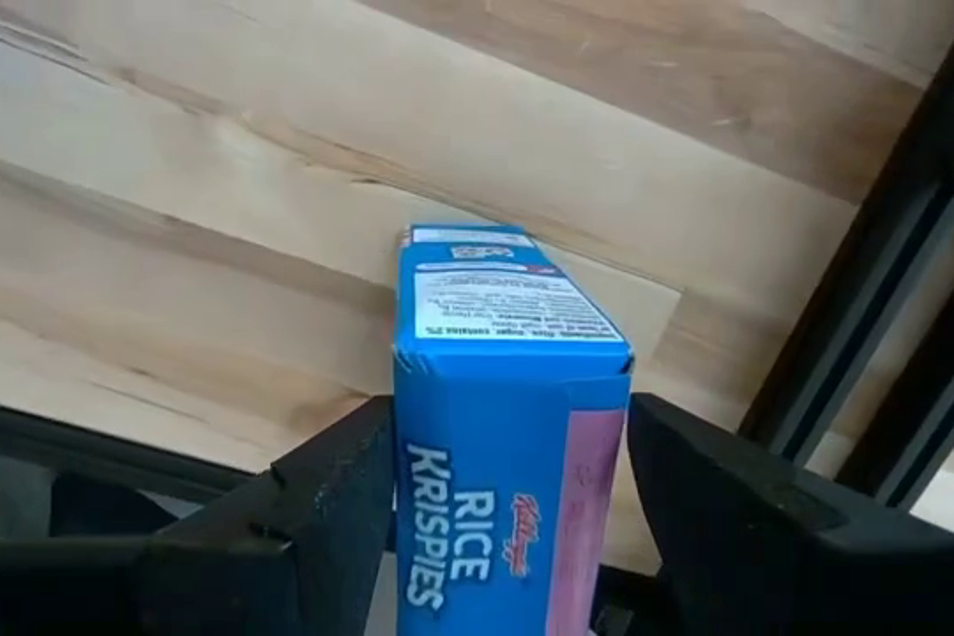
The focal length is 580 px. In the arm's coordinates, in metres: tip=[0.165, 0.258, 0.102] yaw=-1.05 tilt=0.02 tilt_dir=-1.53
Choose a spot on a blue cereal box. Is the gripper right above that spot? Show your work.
Blue cereal box: pixel (511, 347)
Going straight down, the gripper lands at: (524, 415)
Offset right in the picture ≈ -0.003 m
Offset up in the picture ≈ 0.018 m
Picture right, in the arm's axes = (cos(yaw), sin(yaw)) = (cos(-1.05), sin(-1.05)) = (0.498, -0.867)
Picture up, in the arm's axes = (-sin(yaw), cos(yaw)) = (0.867, 0.498)
Move = offset right * picture right + offset up * picture up = -0.003 * (0.498, -0.867) + 0.018 * (0.867, 0.498) = (0.014, 0.012) m
Goal = tip + move = (0.165, 0.258) + (0.014, 0.012) = (0.179, 0.270) m
Length of the move = sqrt(0.014^2 + 0.012^2) = 0.018 m
Lined up (within 0.02 m)? 0.018 < 0.02, so yes
